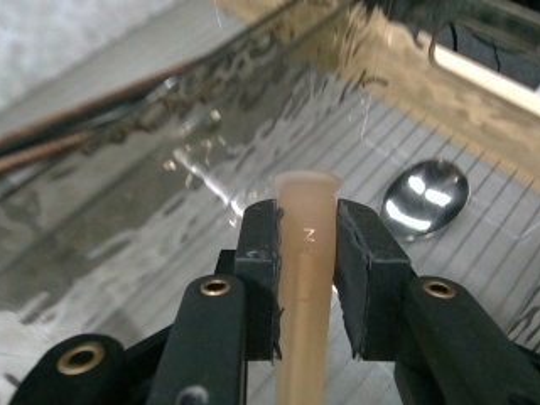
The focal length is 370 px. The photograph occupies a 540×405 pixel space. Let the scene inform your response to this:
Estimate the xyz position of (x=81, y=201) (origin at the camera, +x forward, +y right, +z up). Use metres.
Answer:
(0.157, -0.081, 0.000)

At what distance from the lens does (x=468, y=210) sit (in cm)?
20.0

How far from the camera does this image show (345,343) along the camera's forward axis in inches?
6.73

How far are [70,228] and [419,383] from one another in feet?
0.494

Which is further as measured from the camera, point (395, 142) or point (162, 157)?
point (395, 142)

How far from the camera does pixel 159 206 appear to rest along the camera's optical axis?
19.2cm

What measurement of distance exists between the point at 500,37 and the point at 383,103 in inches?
2.99

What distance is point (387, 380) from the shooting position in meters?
0.162

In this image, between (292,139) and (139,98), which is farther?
(139,98)

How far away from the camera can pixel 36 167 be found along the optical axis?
0.765 ft

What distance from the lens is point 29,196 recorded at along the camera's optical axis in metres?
0.140

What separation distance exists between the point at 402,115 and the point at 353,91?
0.037 m

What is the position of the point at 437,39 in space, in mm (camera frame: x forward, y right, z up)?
(203, 94, 91)

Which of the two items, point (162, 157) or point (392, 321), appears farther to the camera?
point (162, 157)

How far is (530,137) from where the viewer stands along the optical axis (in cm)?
20.0

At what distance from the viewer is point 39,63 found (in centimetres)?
26.3

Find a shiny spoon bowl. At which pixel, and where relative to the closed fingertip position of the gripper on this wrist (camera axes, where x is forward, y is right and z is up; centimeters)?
[426, 201], offset (7.0, 6.9, 0.7)

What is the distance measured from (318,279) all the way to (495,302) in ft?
0.453
